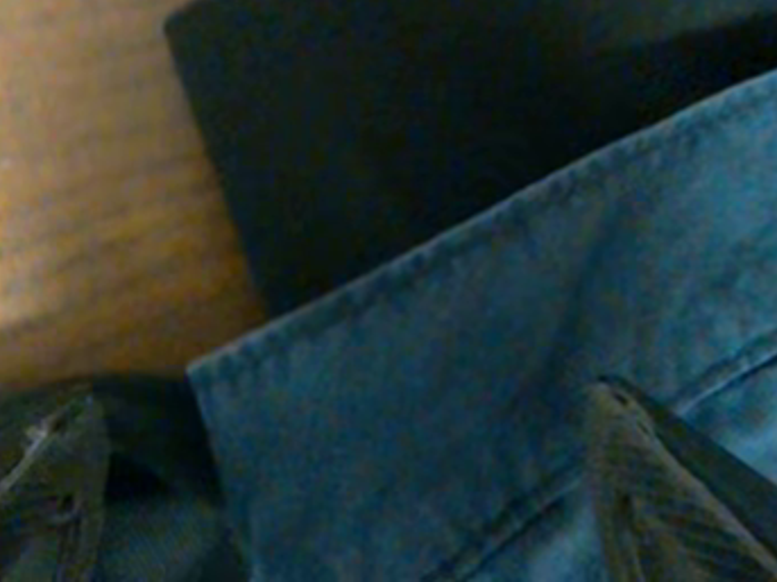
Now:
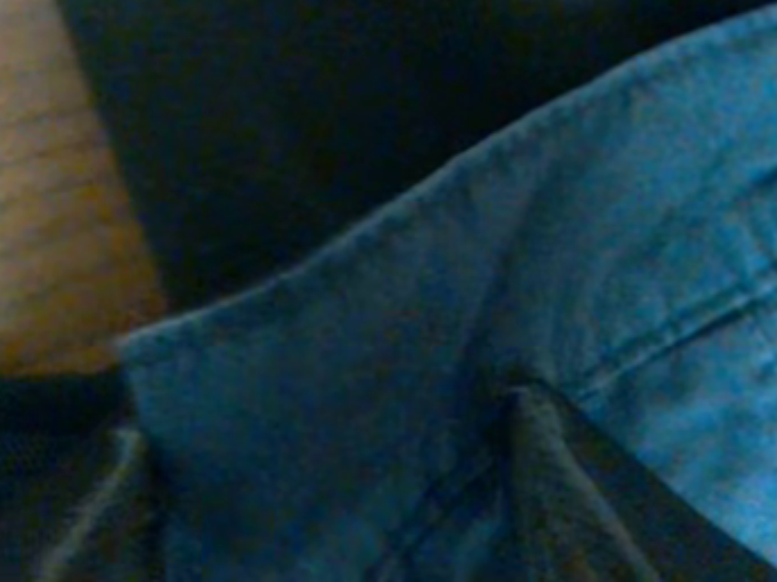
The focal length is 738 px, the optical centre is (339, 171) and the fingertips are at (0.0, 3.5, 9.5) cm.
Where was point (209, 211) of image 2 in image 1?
[302, 245]
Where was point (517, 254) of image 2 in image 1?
[588, 283]
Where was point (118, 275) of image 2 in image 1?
[230, 302]
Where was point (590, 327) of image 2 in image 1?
[669, 356]
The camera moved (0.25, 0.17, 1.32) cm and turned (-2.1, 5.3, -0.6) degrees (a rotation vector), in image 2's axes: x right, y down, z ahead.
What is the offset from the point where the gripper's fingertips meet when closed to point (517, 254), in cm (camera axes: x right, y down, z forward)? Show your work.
Same point in image 1: (588, 283)
Lens distortion: small
Without the rotation = (588, 283) rotated by (2.1, -5.3, 0.6) degrees = (512, 255)
Shift in x = 512 - 517 = -5 px, too small to triangulate
Estimated depth ≈ 9.8 cm
Right of the camera = (x - centre x) * depth / focal length = (517 - 339) * 9.8 / 738 = 2.4 cm
Down from the camera = (y - centre y) * depth / focal length = (254 - 171) * 9.8 / 738 = 1.1 cm
From the fingertips = (right, down, depth) - fingertips = (2.4, 1.1, 9.8) - (0.0, 3.5, 9.5) = (2.4, -2.4, 0.3) cm
Would closing now pinch that exact spot? no
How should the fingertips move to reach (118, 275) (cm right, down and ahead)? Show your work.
Same point in image 1: (230, 302)
Lens distortion: small
Without the rotation = (230, 302) rotated by (2.1, -5.3, 0.6) degrees = (159, 275)
Shift in x = 159 - 118 = 41 px
Pixels from centre = 159 - 339 = -180 px
Depth = (focal length * move right - pixels from centre * move ahead) / shift = (738 * 0.25 - (-180) * 1.32) / 41 = (184.5 - (-237.6)) / 41 = 422.1 / 41 = 10.3 cm
Right of the camera = (x - centre x) * depth / focal length = (118 - 339) * 10.3 / 738 = -3.1 cm
Down from the camera = (y - centre y) * depth / focal length = (275 - 171) * 10.3 / 738 = 1.5 cm
From the fingertips = (right, down, depth) - fingertips = (-3.1, 1.5, 10.3) - (0.0, 3.5, 9.5) = (-3.1, -2.0, 0.8) cm
Would closing now pinch that exact spot? no
